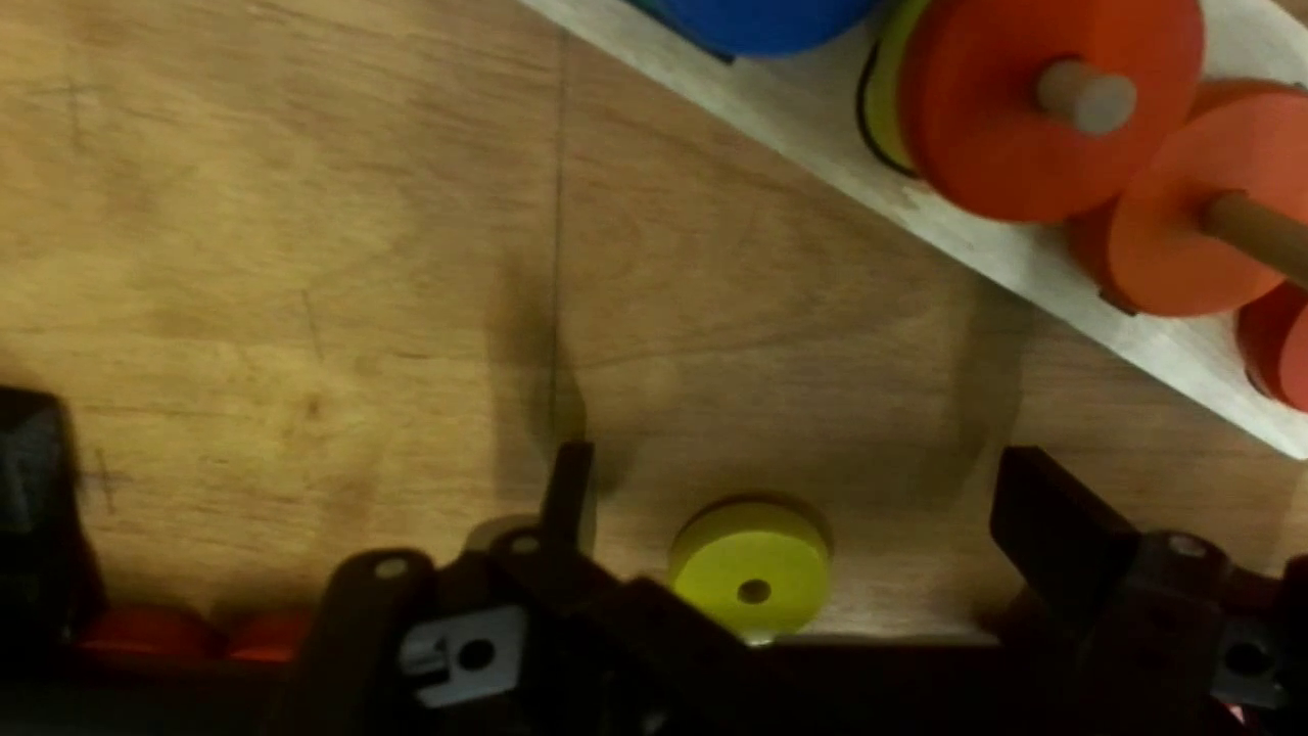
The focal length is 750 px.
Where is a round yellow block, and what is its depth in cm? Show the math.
Location: (754, 571)
Edge pixels: (692, 518), (823, 605)
Apparent size = √((823 - 692)² + (605 - 518)²) = 157 px
Physical size ≈ 3.8 cm
Distance from the camera = focal length · physical size / apparent size = 750 · 3.8 / 157 = 18.2 cm
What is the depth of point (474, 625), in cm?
11.1
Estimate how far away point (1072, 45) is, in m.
0.09
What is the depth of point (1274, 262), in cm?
10.1
